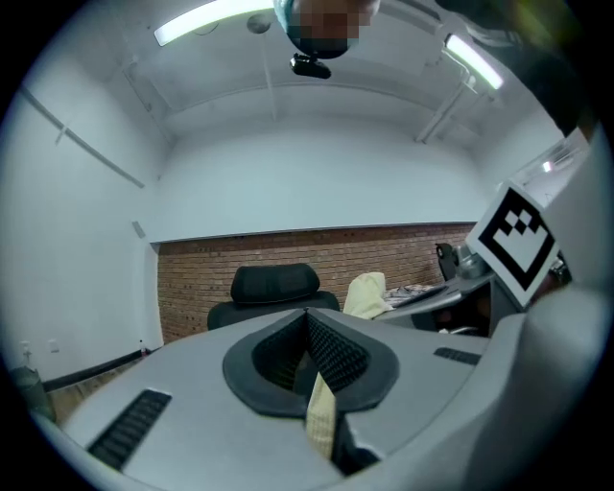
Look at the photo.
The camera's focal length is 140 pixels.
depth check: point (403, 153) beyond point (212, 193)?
yes

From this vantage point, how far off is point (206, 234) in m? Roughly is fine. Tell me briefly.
1.2m or so.

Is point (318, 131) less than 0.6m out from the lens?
no

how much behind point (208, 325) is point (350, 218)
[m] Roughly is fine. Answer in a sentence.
Point (350, 218) sits 0.9m further back.

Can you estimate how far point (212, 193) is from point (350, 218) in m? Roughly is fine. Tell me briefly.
About 1.4m apart.

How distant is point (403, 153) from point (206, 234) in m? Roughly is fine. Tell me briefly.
Estimated: 2.5m.

